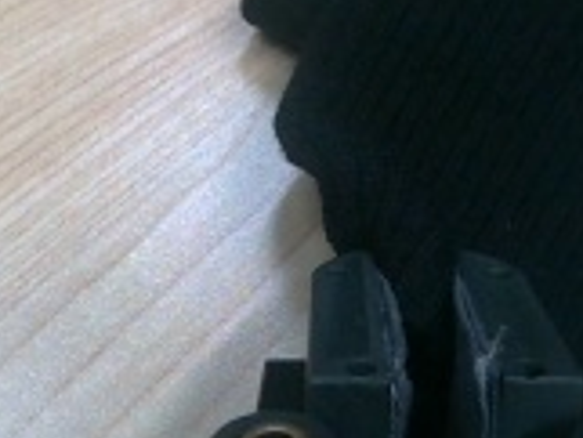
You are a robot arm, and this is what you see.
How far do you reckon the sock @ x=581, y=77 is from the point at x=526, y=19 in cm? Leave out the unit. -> 1.2
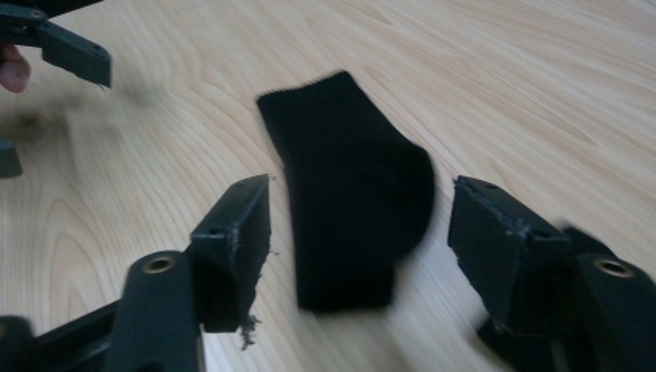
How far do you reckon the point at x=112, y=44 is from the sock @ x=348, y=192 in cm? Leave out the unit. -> 26.5
